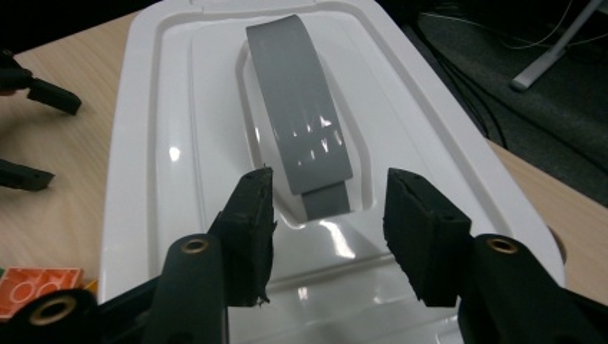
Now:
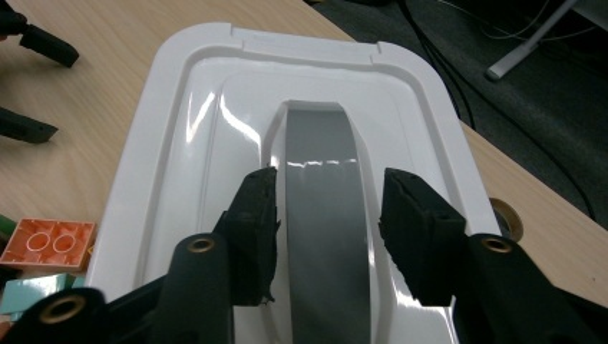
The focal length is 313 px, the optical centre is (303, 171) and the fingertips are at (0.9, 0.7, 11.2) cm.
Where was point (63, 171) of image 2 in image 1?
[59, 216]
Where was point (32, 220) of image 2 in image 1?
[18, 268]
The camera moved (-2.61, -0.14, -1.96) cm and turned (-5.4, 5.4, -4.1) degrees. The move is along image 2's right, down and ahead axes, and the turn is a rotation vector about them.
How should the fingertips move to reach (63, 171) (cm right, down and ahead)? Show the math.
In image 1: (59, 216)
Lens distortion: small
With the camera's turn undone = (59, 216) rotated by (5.4, -5.4, 4.1) degrees = (8, 169)
Disparity in x = 8 - 63 = -55 px
Pixels from centre = 8 - 303 = -295 px
Depth = (focal length × move right - pixels from centre × move ahead) / disparity = (313 × (-2.61) - (-295) × (-1.96)) / (-55) = (-816.93 - 578.2) / (-55) = -1395.13 / (-55) = 25.4 cm
Right of the camera ≈ -19.7 cm
Down from the camera ≈ 0.0 cm
From the fingertips = (right, down, depth) - fingertips = (-19.7, 0.0, 25.4) - (0.9, 0.7, 11.2) = (-20.6, -0.7, 14.2) cm
Between the fingers? no
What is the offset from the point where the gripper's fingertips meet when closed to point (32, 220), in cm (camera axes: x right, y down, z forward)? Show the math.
In image 1: (18, 268)
Lens distortion: small
With the camera's turn undone = (18, 268) rotated by (5.4, -5.4, 4.1) degrees = (-39, 221)
Disparity in x = -39 - 32 = -71 px
Pixels from centre = -39 - 303 = -342 px
Depth = (focal length × move right - pixels from centre × move ahead) / disparity = (313 × (-2.61) - (-342) × (-1.96)) / (-71) = (-816.93 - 670.32) / (-71) = -1487.25 / (-71) = 20.9 cm
Right of the camera ≈ -18.3 cm
Down from the camera ≈ 3.3 cm
From the fingertips = (right, down, depth) - fingertips = (-18.3, 3.3, 20.9) - (0.9, 0.7, 11.2) = (-19.2, 2.6, 9.7) cm
Between the fingers? no
